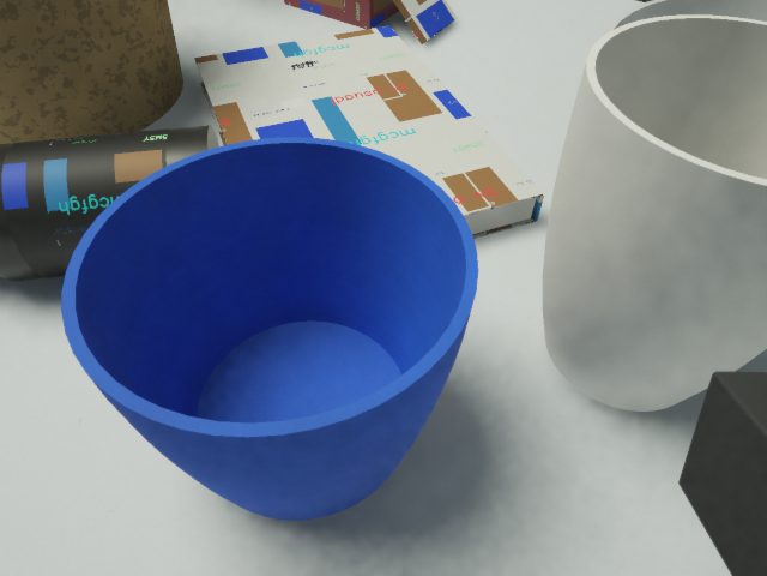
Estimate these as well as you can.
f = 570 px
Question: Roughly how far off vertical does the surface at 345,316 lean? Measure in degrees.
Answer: About 13°.

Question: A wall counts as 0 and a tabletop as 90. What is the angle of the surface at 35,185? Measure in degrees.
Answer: About 57°.

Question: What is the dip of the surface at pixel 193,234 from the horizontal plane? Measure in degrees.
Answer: About 83°.

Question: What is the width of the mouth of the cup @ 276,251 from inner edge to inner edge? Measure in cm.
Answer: About 9.3 cm.

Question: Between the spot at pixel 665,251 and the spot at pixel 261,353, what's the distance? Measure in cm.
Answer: About 13.7 cm.

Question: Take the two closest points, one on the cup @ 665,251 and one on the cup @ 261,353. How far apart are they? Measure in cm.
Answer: About 3.1 cm.

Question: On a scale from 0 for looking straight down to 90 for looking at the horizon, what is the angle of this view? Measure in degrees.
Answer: About 42°.

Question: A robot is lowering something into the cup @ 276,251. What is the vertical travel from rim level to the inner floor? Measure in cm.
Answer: About 7.2 cm.

